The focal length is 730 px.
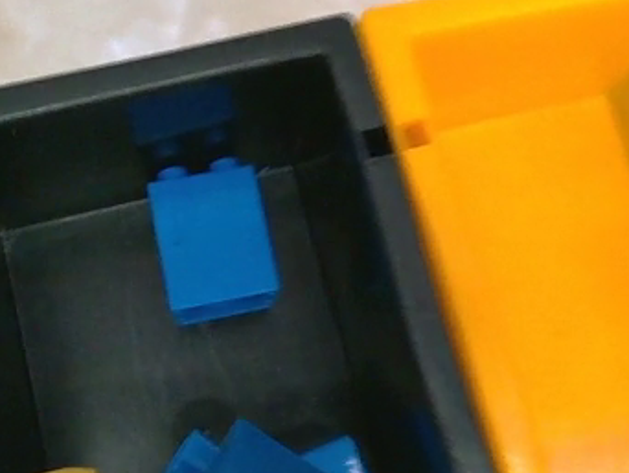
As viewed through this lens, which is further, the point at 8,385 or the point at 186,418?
the point at 186,418

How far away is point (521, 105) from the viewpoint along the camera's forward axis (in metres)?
0.255

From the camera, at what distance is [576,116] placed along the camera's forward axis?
26.5cm

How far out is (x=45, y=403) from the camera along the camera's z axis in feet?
0.713

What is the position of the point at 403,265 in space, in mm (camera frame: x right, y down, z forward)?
(20, 7, 166)

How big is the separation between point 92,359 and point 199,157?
7.2 cm

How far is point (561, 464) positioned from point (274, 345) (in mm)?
100

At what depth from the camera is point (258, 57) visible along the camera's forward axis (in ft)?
0.573

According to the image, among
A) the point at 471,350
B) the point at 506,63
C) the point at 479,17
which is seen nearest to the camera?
the point at 471,350

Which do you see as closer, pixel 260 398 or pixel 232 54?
pixel 232 54

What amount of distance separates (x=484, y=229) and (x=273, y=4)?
0.112m

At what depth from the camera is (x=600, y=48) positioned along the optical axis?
0.226 meters

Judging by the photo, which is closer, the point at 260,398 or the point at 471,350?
the point at 471,350

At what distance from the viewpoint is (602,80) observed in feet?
0.825

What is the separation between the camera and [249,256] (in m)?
0.206

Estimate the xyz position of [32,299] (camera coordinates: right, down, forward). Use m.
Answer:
(-0.089, 0.020, 0.224)

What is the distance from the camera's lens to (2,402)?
7.36 inches

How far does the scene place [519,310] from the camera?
0.245m

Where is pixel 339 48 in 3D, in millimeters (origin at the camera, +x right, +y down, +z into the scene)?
(6, -45, 177)

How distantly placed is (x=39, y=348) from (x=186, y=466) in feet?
0.510

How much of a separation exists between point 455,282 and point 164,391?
105mm

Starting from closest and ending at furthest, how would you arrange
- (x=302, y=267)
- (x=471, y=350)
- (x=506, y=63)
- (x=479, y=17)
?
1. (x=471, y=350)
2. (x=479, y=17)
3. (x=506, y=63)
4. (x=302, y=267)

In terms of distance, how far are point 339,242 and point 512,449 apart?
0.078 m
